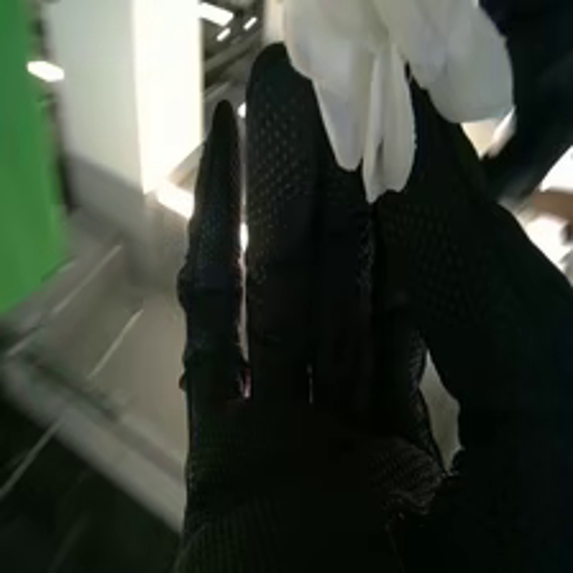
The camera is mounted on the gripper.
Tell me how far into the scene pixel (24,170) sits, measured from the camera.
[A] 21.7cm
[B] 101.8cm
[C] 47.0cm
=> B
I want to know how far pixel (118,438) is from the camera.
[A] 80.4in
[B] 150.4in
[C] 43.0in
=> A
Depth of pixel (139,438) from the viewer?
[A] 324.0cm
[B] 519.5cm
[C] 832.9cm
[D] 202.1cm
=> D
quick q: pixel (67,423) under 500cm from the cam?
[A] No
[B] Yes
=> B
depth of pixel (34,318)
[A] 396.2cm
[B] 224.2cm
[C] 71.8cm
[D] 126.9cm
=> B
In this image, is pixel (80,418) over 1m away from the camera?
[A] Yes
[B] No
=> A
